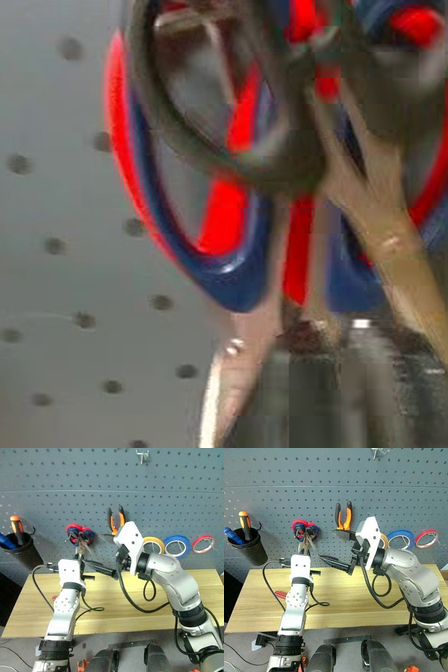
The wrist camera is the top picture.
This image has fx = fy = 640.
The black-handled scissors seen at (306, 155) is how far from the camera in cm? Roughly is fine.
About 12 centimeters

What is the direct line distance between point (176, 358) and the black-handled scissors seen at (306, 155) in cm? Roughly is fine.
About 10 centimeters

Tell me the distance from the viewpoint to point (291, 113). (in cm) Roughly is fine.
About 11 centimeters

Please tell me the depth of point (243, 252) as seen from the camera. (in cm) Roughly is fine.
About 15 centimeters

